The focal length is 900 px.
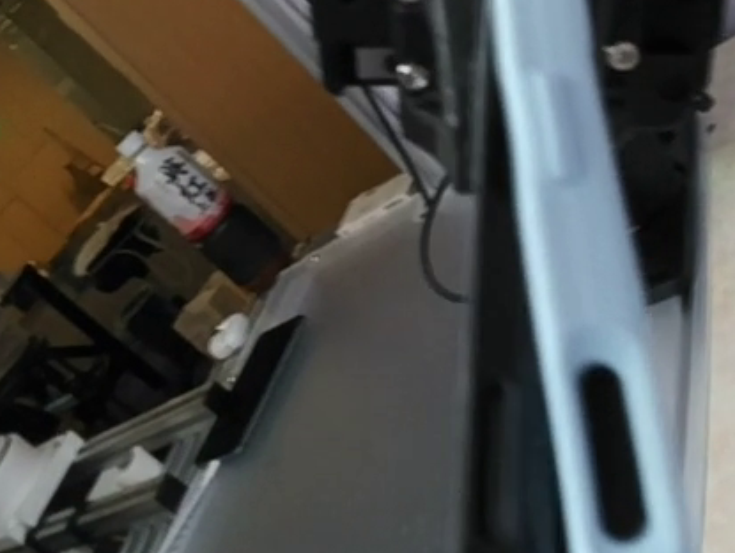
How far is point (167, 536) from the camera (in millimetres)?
759

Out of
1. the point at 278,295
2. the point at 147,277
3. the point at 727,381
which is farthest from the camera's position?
the point at 147,277

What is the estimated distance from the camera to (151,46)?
159.9 centimetres

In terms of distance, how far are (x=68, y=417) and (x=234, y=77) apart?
2.067 metres

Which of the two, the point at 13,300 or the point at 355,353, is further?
the point at 13,300

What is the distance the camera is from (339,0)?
209 millimetres

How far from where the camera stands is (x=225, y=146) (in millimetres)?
1692

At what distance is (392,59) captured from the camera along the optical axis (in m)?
0.222

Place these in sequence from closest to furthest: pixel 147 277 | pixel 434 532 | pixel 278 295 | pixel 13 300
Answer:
pixel 434 532
pixel 278 295
pixel 13 300
pixel 147 277

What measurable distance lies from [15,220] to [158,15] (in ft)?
14.413

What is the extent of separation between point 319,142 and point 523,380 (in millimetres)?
1619

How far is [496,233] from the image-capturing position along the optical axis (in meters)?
0.103

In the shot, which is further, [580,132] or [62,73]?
[62,73]

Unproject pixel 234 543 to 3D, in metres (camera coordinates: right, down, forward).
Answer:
(-0.102, 0.204, 0.675)

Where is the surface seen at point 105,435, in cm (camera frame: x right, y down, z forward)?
(-29.8, 18.0, 100.0)

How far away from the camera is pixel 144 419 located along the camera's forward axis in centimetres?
94.2

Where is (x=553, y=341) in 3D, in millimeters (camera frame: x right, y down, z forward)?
(19, 7, 90)

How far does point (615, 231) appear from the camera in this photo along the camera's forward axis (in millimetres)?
97

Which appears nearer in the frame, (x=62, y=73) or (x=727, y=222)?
(x=727, y=222)

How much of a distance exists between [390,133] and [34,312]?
3020 mm

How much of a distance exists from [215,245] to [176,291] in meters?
2.547

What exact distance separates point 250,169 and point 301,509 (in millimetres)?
1150

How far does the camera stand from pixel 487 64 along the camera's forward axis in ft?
0.396
